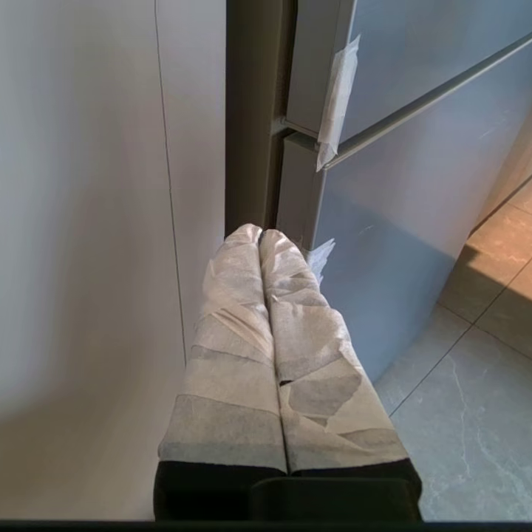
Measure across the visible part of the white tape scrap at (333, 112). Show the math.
Real span ~ 10.1 cm
Endpoints: (322, 165), (349, 43)
Span in pixels = sqrt((349 - 322)**2 + (165 - 43)**2) = 125 px
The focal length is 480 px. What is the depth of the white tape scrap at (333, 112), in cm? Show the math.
Depth = focal length * real span / span in pixels = 480 * 10.1 / 125 = 38.8 cm
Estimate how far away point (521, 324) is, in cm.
129.3
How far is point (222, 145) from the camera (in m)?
0.44
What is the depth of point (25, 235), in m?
0.34
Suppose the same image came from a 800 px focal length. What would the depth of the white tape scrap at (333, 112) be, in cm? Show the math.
Depth = focal length * real span / span in pixels = 800 * 10.1 / 125 = 64.6 cm
